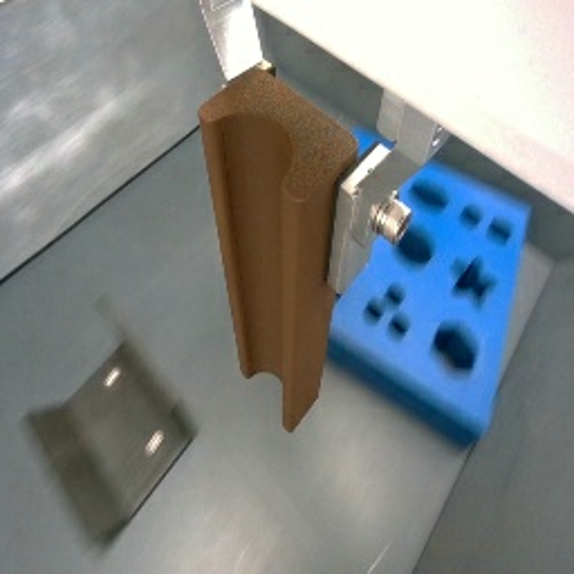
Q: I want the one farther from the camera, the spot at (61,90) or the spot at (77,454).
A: the spot at (61,90)
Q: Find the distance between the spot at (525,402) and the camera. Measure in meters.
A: 0.338 meters
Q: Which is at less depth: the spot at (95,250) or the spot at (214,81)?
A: the spot at (95,250)
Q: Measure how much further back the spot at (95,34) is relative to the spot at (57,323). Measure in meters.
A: 0.069 meters
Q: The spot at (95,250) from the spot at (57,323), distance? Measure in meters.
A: 0.086 meters
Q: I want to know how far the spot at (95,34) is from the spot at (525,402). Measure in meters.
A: 0.622 meters
